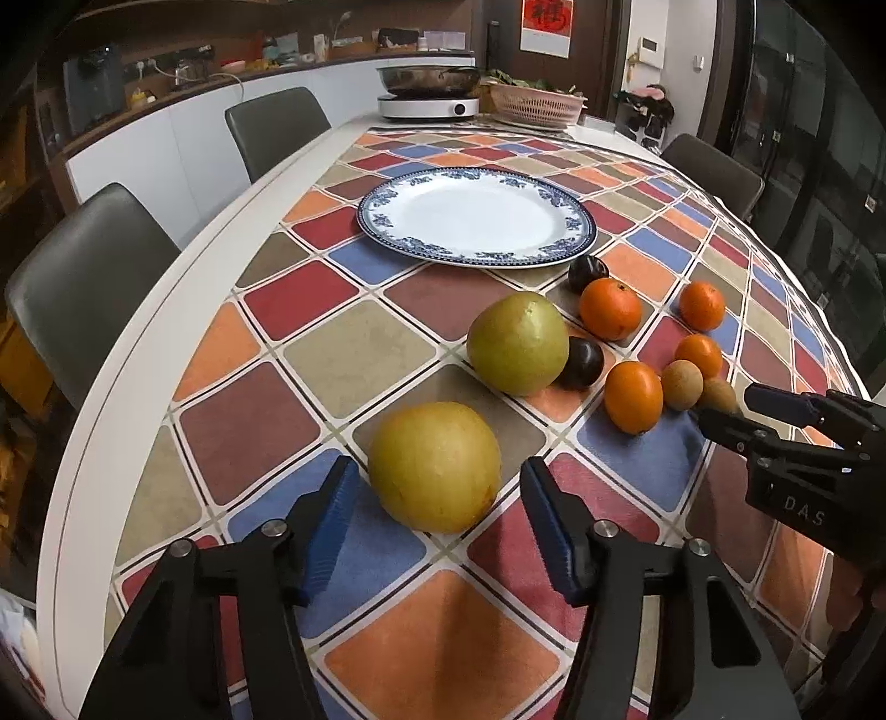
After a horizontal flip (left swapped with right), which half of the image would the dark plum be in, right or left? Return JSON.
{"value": "left"}

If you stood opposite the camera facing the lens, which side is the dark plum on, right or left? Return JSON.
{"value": "left"}

